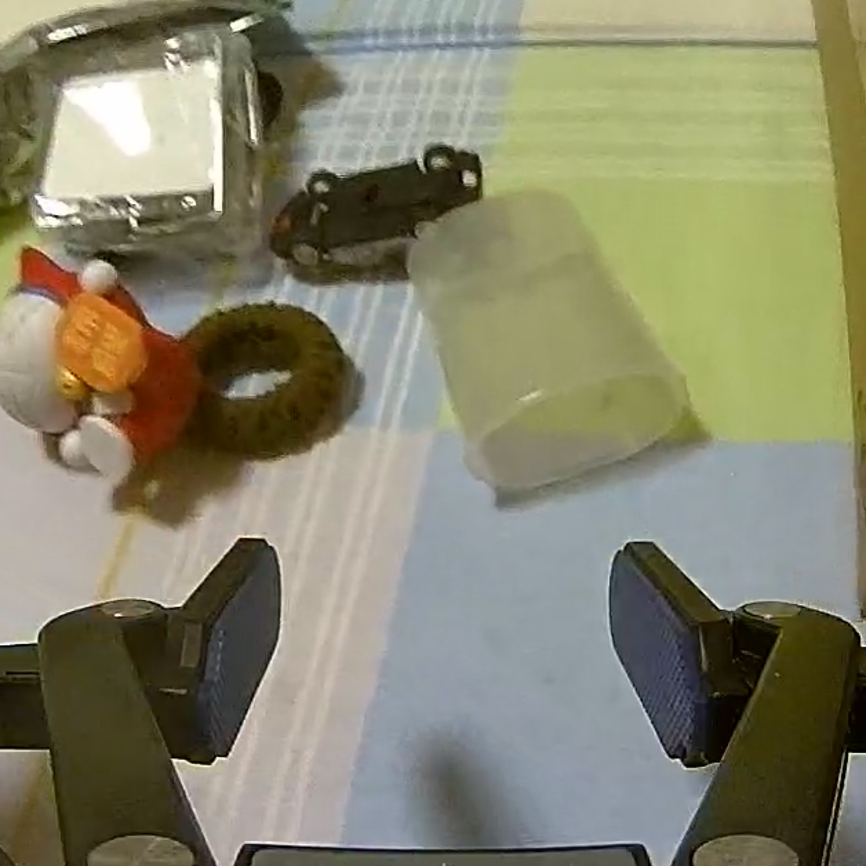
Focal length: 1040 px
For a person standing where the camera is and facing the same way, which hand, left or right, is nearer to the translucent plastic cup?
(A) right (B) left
A
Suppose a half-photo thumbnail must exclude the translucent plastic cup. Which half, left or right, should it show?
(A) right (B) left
B
